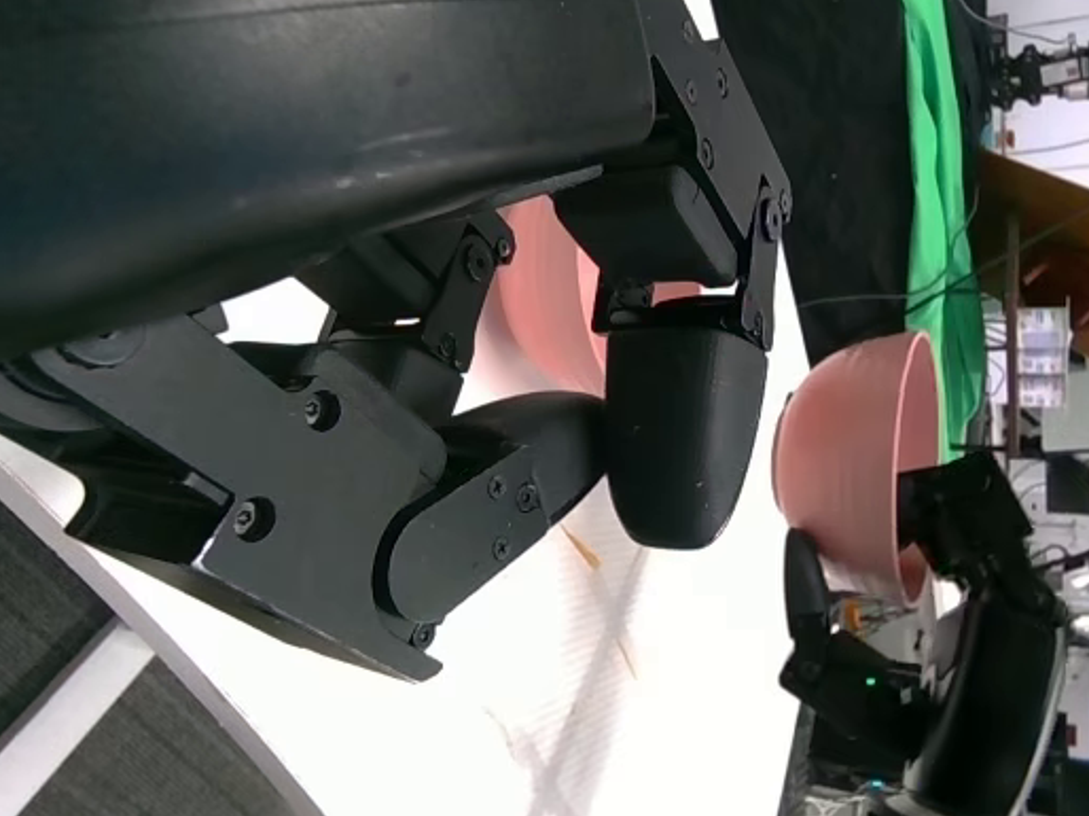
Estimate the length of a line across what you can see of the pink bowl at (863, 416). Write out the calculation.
Actual size ≈ 9.5 cm
Edges: (845, 569), (866, 341)
Size in the image = √((866 - 845)² + (569 - 341)²) = 229 px
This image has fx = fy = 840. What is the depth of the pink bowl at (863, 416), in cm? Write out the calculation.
Distance = focal length × actual size / size in the image = 840 × 9.5 / 229 = 34.8 cm
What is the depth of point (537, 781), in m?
0.365
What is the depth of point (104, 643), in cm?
83.9
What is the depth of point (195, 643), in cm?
21.8
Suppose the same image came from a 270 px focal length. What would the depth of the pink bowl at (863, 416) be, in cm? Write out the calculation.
Distance = focal length × actual size / size in the image = 270 × 9.5 / 229 = 11.2 cm
